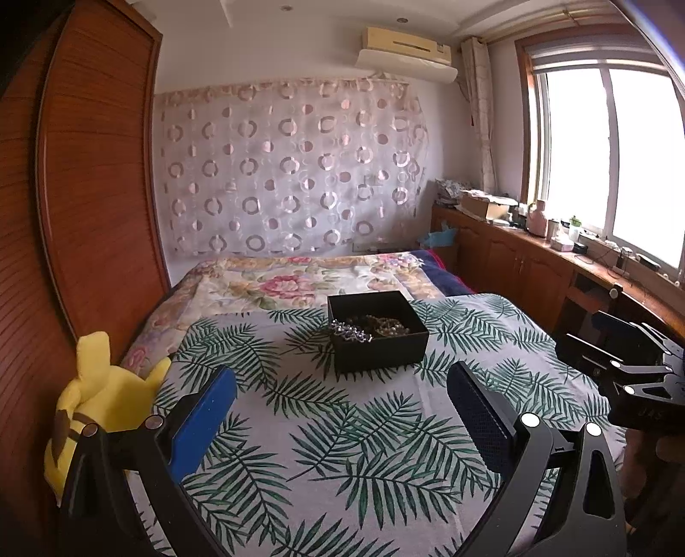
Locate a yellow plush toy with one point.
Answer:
(99, 399)

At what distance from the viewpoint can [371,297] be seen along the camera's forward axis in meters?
0.445

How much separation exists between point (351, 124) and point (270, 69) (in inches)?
33.36

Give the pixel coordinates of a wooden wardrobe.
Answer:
[94, 193]

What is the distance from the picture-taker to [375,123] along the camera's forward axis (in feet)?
6.027

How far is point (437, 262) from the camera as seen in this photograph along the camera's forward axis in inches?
58.79

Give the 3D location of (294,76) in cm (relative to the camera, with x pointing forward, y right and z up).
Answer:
(155.8, -37.7, 170.8)

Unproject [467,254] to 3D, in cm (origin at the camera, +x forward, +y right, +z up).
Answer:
(184.1, 95.9, 28.2)

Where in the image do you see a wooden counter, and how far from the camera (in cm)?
[557,257], 104.4 cm

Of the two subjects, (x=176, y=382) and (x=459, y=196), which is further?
(x=459, y=196)

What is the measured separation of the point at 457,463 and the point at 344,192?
2.106m

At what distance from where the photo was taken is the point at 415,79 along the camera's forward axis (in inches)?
66.98

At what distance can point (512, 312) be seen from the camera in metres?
0.479

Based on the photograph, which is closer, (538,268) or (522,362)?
(522,362)

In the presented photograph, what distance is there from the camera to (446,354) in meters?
0.386

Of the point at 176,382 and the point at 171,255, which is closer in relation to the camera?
the point at 176,382

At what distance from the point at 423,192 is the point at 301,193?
107.8 cm

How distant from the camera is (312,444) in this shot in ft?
0.834

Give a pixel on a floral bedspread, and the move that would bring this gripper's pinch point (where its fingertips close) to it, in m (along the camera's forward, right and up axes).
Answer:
[300,279], offset (1.190, -0.210, 0.098)

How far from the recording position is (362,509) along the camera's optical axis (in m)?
0.185

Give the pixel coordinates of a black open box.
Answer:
(378, 339)

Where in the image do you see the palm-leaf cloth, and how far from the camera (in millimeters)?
(343,429), 273 millimeters

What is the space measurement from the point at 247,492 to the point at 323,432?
4.39 inches
